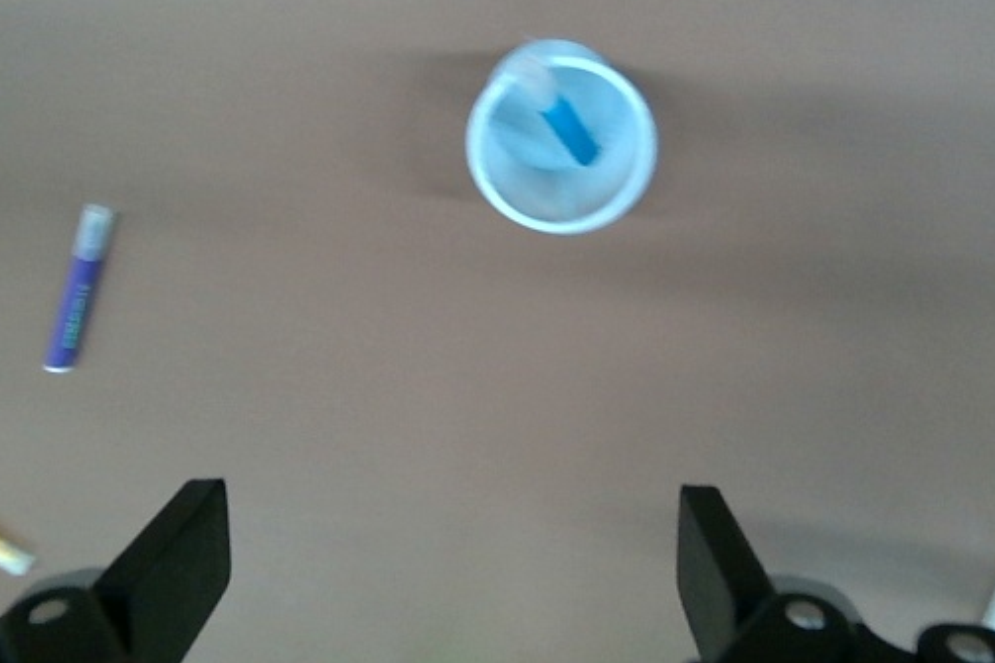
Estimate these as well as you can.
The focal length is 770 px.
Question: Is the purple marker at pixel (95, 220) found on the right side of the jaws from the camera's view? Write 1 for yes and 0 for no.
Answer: 0

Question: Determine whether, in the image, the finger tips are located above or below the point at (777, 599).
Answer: above

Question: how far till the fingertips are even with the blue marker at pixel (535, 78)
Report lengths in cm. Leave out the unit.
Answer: 21.9

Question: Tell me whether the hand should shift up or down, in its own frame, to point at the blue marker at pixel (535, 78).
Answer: up

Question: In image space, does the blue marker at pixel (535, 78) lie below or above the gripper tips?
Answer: above

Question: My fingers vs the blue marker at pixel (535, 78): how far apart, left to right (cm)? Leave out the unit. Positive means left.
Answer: -2.4

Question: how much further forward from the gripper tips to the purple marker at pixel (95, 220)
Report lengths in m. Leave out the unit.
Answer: 0.344

